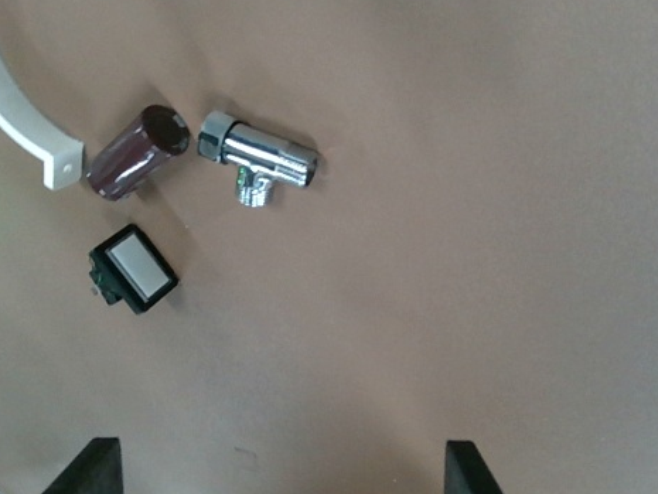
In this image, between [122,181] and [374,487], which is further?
[374,487]

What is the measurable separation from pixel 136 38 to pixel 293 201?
116 mm

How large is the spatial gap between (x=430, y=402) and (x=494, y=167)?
0.152m

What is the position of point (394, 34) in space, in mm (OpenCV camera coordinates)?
(27, -89, 233)

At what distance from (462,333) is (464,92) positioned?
0.127 m

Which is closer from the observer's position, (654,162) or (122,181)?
(654,162)

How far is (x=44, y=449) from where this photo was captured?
0.578 metres

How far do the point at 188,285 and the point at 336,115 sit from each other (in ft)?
0.531

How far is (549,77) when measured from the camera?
0.218 m

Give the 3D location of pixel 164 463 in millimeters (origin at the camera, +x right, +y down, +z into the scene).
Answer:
(-149, 197, 489)

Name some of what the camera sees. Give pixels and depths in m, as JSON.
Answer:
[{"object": "dark red cylinder", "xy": [139, 152], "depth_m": 0.282}, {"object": "chrome fitting", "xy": [259, 157], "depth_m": 0.265}]

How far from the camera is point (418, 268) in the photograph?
284 mm

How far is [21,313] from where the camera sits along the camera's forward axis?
45.9 centimetres

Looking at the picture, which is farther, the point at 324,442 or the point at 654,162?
the point at 324,442

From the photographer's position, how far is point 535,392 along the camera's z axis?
0.962 ft

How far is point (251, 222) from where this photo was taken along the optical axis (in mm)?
313

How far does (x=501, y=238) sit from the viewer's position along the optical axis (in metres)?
0.258

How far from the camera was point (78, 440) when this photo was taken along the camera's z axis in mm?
536
